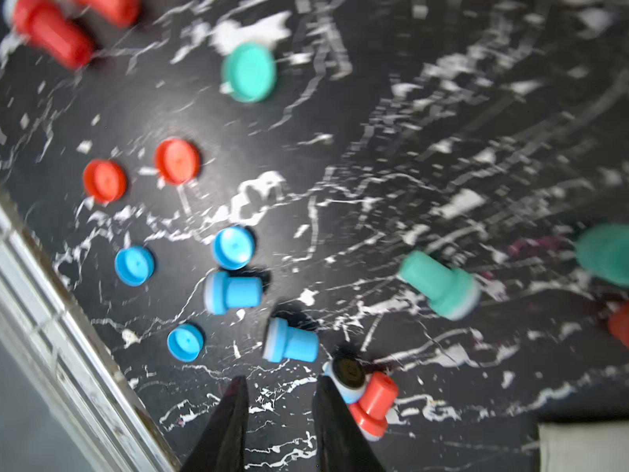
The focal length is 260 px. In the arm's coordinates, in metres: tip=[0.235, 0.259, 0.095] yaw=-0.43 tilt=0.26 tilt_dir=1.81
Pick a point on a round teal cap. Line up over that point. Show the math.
Round teal cap: at (250, 74)
Where the gripper would land: (305, 286)
Error right in the image ≈ -0.033 m
Error up in the image ≈ 0.118 m
Image right, in the arm's axes = (cos(yaw), sin(yaw)) = (cos(-0.43), sin(-0.43)) = (0.909, -0.417)
Image up, in the arm's axes = (-sin(yaw), cos(yaw)) = (0.417, 0.909)
Move = error right × image right + error up × image up = -0.033 × (0.909, -0.417) + 0.118 × (0.417, 0.909) = (0.019, 0.121) m
Target = tip + move = (0.235, 0.259) + (0.019, 0.121) = (0.254, 0.380) m
Length of the move = √(0.019² + 0.121²) = 0.122 m
Lined up already (within 0.02 m)? 0.122 ≥ 0.02, so no
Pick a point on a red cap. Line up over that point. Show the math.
Red cap: at (105, 182)
Where the gripper would land: (305, 286)
Error right in the image ≈ -0.139 m
Error up in the image ≈ 0.061 m
Image right, in the arm's axes = (cos(yaw), sin(yaw)) = (cos(-0.43), sin(-0.43)) = (0.909, -0.417)
Image up, in the arm's axes = (-sin(yaw), cos(yaw)) = (0.417, 0.909)
Move = error right × image right + error up × image up = -0.139 × (0.909, -0.417) + 0.061 × (0.417, 0.909) = (-0.101, 0.113) m
Target = tip + move = (0.235, 0.259) + (-0.101, 0.113) = (0.134, 0.372) m
Length of the move = √((-0.101)² + 0.113²) = 0.152 m
Lined up already (within 0.02 m)? 0.152 ≥ 0.02, so no
